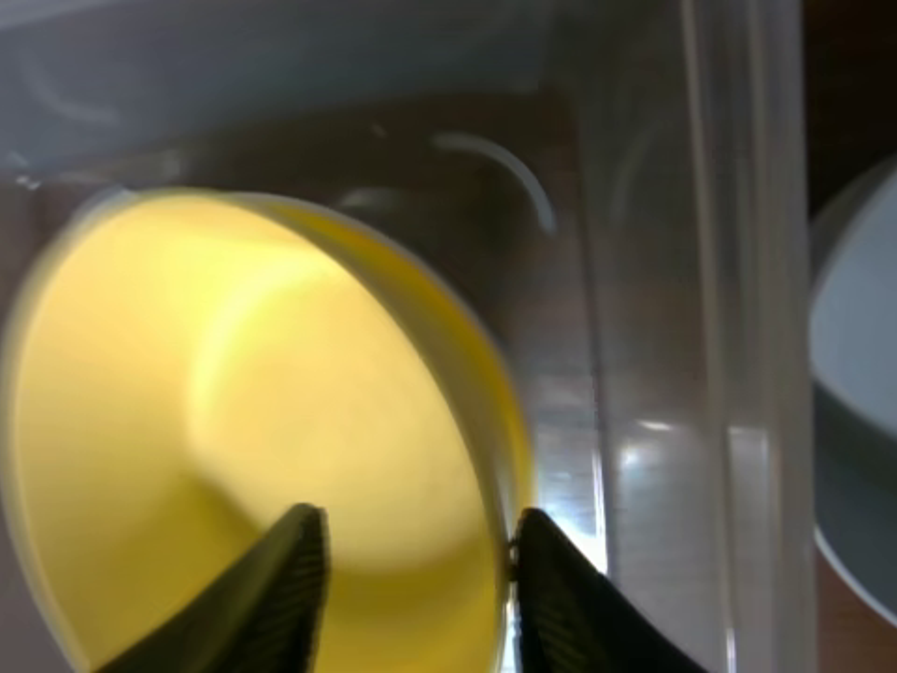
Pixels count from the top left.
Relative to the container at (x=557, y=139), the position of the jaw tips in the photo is lower.
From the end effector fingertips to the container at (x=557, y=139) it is 0.108 m.
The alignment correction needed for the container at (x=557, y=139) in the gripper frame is 0.036 m to the right and 0.052 m up.
